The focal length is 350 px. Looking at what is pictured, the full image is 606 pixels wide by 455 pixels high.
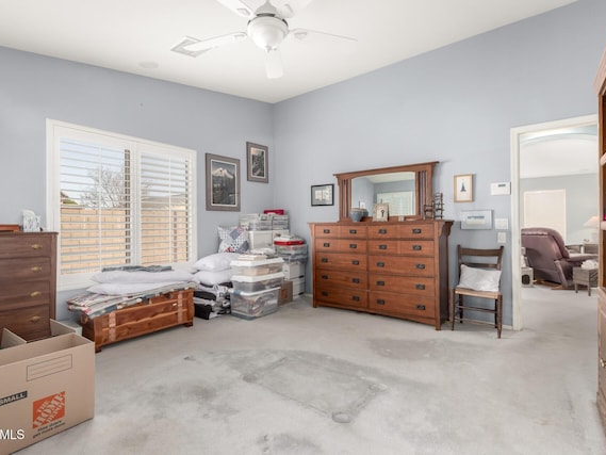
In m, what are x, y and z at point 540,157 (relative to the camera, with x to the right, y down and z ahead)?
(6.30, -1.87, 9.62)

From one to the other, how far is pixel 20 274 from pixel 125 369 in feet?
4.08

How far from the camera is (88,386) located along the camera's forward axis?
212 centimetres

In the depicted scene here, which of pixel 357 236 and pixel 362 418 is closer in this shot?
pixel 362 418

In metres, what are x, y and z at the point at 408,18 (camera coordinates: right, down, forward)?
(1.06, -2.11, 3.61)

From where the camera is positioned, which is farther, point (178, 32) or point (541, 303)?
point (541, 303)

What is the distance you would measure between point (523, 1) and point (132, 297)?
4858mm

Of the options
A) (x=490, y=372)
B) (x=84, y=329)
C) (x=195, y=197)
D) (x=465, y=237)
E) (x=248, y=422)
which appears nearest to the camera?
(x=248, y=422)

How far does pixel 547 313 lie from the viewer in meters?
4.64

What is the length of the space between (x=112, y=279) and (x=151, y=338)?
747mm

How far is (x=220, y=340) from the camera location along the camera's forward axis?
362 centimetres

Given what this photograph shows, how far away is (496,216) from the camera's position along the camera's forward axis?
4.09 meters

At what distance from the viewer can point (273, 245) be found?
5.56m

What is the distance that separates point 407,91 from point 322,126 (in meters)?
1.41

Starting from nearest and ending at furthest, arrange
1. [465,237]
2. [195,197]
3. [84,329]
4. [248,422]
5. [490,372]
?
[248,422] → [490,372] → [84,329] → [465,237] → [195,197]

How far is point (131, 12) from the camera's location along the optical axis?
10.5 feet

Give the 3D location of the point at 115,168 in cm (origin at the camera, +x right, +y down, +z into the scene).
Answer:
(-234, -73, 429)

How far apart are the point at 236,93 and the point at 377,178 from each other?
103 inches

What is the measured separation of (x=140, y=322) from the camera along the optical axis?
3.64 metres

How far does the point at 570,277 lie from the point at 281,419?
6401mm

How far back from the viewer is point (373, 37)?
399 cm

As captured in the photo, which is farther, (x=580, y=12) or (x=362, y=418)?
(x=580, y=12)

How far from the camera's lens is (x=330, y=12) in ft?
11.2
